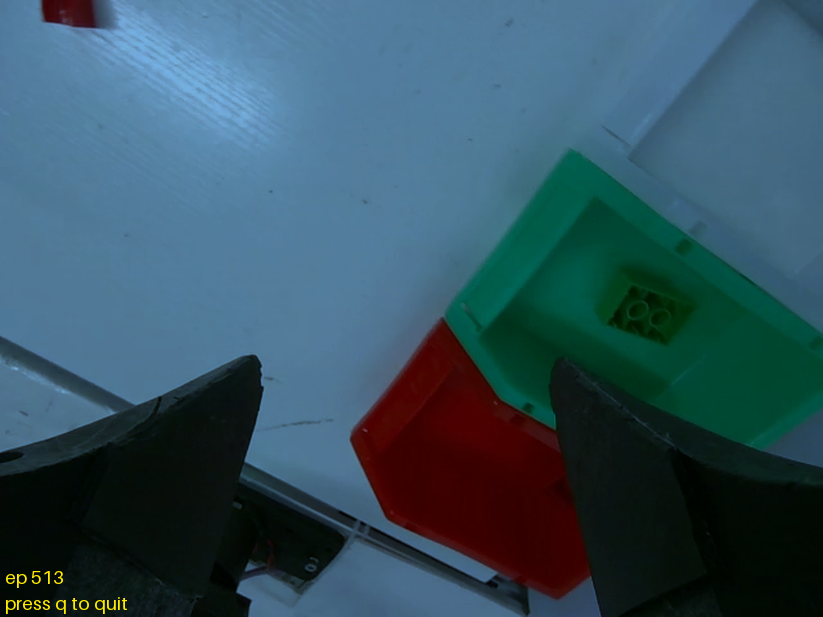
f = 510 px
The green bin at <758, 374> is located 24.8 centimetres from the end effector's fingertips.
